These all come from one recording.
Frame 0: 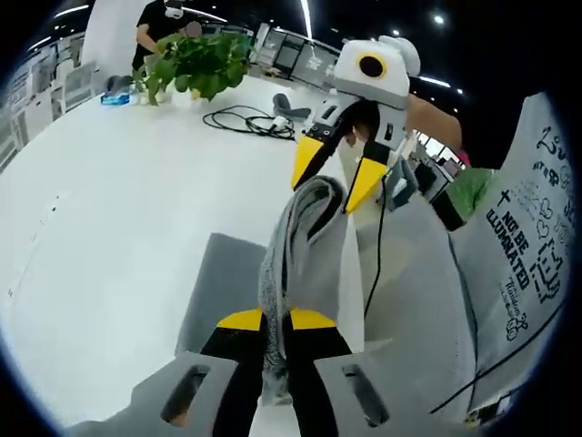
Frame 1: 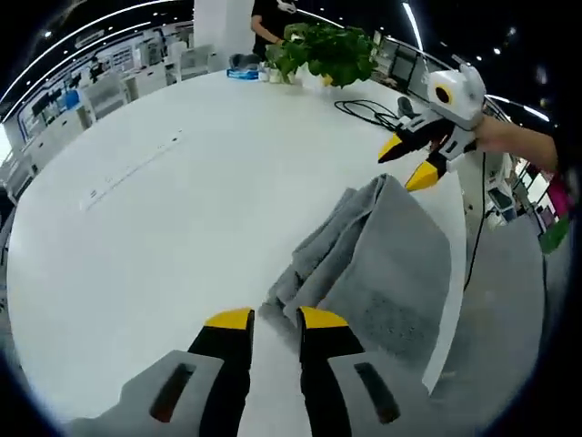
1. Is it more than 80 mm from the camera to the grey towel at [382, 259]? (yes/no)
Yes.
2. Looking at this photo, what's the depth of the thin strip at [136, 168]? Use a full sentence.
From where the picture was taken, the thin strip at [136, 168] is about 268 mm away.
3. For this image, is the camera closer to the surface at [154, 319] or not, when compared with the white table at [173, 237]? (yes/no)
Yes.
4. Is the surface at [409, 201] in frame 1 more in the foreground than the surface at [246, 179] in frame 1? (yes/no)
Yes.
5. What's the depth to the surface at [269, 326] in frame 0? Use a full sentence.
From where the picture was taken, the surface at [269, 326] in frame 0 is about 95 mm away.
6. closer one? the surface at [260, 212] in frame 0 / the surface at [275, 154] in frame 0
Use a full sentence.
Comparing how far the surface at [260, 212] in frame 0 and the surface at [275, 154] in frame 0 are from the camera, the nearer is the surface at [260, 212] in frame 0.
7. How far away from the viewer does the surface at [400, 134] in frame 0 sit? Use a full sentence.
The surface at [400, 134] in frame 0 has a depth from the camera of 144 mm.
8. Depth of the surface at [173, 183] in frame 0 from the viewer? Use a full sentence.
The depth of the surface at [173, 183] in frame 0 is 305 mm.
